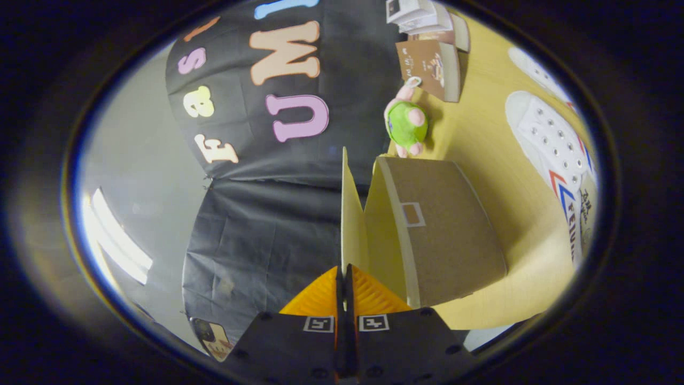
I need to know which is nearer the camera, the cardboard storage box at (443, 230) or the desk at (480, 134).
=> The cardboard storage box
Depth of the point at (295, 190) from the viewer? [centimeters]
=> ~110.8 centimeters
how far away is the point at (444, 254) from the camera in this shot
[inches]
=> ~6.7 inches
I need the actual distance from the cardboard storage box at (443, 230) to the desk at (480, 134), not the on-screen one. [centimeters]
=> ~21.5 centimeters
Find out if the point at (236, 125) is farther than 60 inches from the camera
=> Nope
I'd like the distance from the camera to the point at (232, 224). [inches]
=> ~39.0 inches
